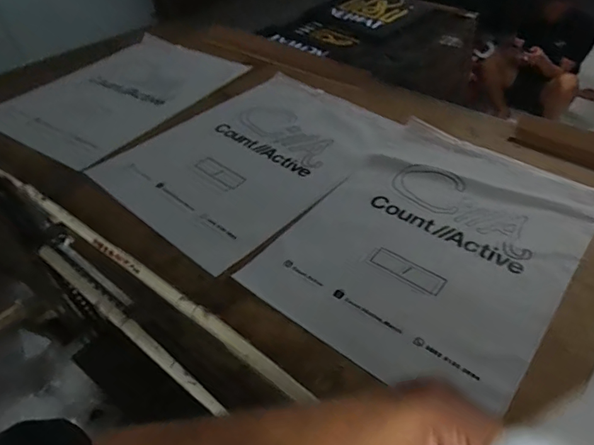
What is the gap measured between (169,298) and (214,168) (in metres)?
0.206

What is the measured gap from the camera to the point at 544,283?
1.365 ft

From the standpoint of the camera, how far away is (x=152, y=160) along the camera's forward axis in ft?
2.038

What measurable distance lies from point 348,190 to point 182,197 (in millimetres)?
201

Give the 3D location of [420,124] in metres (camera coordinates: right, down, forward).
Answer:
(0.174, -0.138, 0.621)

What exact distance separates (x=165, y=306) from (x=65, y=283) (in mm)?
435

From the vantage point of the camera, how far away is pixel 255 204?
543 mm

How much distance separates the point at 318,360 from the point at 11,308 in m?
1.038

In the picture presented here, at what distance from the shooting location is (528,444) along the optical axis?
18.0 centimetres

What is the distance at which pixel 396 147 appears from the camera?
59.4cm

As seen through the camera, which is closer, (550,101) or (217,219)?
(217,219)

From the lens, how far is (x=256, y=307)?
42.8 centimetres

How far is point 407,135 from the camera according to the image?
60.8cm

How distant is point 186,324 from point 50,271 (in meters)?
0.470

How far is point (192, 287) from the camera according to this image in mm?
446

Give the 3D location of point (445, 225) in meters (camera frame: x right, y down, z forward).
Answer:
(0.164, 0.003, 0.486)

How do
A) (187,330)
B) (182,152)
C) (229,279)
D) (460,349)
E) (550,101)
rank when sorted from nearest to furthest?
(460,349) < (229,279) < (182,152) < (187,330) < (550,101)

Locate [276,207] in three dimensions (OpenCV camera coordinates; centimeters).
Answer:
(-2.3, -1.8, 52.9)

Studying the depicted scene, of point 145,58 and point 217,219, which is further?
point 145,58

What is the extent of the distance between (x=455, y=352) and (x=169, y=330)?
0.632 m

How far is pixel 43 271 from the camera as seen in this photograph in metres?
1.144

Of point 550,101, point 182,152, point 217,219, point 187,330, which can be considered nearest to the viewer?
point 217,219

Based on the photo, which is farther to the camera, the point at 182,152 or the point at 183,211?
the point at 182,152
